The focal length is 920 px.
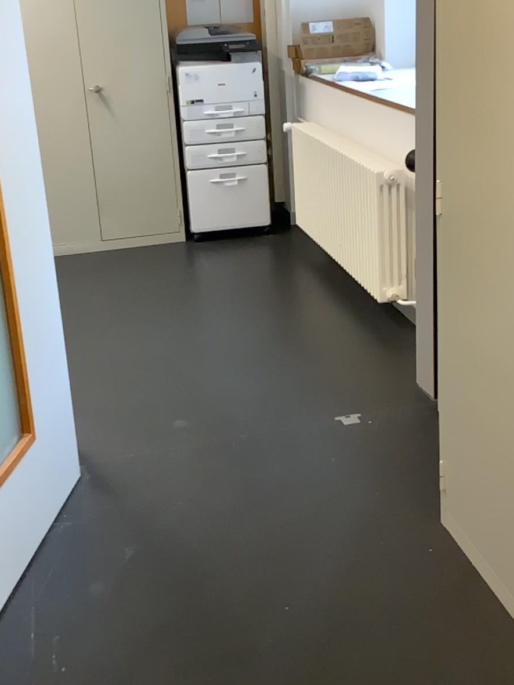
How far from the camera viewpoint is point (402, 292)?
11.8 feet

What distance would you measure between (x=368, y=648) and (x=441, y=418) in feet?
2.03

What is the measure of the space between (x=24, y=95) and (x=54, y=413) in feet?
3.02

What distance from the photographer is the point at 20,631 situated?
237 centimetres

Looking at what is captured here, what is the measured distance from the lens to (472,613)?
230 centimetres

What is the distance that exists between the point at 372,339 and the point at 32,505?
1822 millimetres

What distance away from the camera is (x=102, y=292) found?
15.6 ft

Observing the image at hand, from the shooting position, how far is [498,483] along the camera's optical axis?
2246 mm

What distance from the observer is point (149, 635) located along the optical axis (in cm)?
232

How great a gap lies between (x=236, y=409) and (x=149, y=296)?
1398 millimetres

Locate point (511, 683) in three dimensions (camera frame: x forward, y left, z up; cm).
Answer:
(209, -56, -74)

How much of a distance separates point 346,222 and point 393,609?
2.38 metres

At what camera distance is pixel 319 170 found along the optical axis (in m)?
4.64

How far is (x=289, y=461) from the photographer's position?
10.1 feet

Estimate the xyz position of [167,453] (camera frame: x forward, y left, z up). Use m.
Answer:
(3.17, 0.30, -0.37)

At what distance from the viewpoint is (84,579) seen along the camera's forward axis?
8.35ft

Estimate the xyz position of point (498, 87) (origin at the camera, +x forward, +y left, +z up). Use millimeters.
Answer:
(1920, -516, 543)
